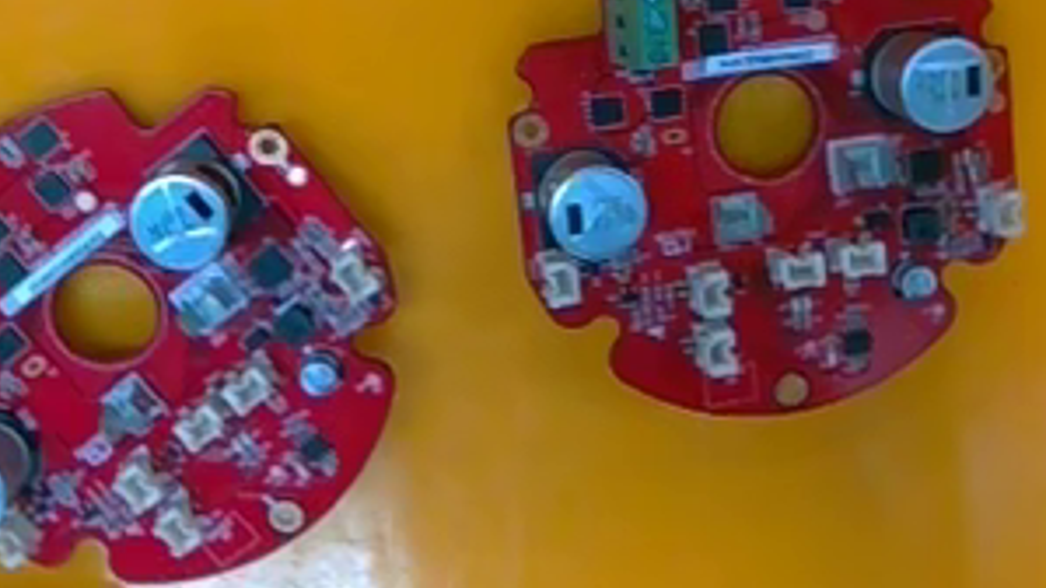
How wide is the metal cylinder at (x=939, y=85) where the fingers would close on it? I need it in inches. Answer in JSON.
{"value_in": 0.8}
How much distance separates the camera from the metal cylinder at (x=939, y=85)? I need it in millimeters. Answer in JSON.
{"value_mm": 229}
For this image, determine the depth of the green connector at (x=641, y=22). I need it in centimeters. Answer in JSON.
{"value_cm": 22.6}
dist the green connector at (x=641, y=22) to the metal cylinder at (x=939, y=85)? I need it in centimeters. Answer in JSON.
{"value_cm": 5.1}
